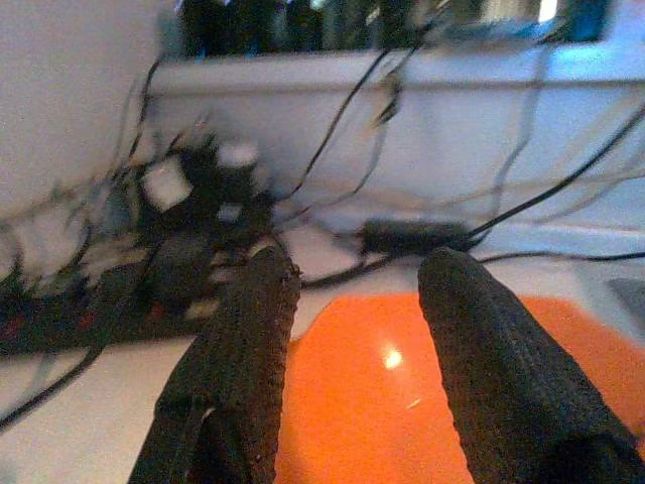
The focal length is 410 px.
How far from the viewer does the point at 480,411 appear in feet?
0.230

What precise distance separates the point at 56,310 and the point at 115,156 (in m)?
0.327

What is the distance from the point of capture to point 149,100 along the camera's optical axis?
0.656 metres

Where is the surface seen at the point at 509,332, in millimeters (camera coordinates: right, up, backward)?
(31, -14, -68)

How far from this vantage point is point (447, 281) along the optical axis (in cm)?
9.0

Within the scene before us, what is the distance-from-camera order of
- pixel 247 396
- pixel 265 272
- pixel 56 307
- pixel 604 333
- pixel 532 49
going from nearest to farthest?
1. pixel 247 396
2. pixel 265 272
3. pixel 604 333
4. pixel 56 307
5. pixel 532 49

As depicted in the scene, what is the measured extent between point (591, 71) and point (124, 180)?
596 millimetres

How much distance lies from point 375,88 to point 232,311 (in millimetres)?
509

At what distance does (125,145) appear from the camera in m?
0.626

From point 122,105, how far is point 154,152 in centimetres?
8.2

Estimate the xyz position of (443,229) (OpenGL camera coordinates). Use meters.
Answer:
(0.157, 0.025, -0.530)

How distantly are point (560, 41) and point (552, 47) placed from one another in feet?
0.107

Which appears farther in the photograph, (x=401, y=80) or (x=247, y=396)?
(x=401, y=80)

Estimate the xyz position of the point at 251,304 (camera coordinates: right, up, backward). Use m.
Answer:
(-0.014, -0.011, -0.078)

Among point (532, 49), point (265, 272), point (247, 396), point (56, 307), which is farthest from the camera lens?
point (532, 49)

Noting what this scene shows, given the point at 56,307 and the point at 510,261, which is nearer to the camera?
the point at 56,307

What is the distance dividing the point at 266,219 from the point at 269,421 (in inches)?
20.67

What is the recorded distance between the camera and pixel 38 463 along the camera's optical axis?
25.3 cm

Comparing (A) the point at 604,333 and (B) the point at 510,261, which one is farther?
(B) the point at 510,261

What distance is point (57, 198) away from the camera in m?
0.536

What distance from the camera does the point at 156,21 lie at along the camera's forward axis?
2.215ft

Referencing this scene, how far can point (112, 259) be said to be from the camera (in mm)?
521

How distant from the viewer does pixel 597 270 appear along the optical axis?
486 mm
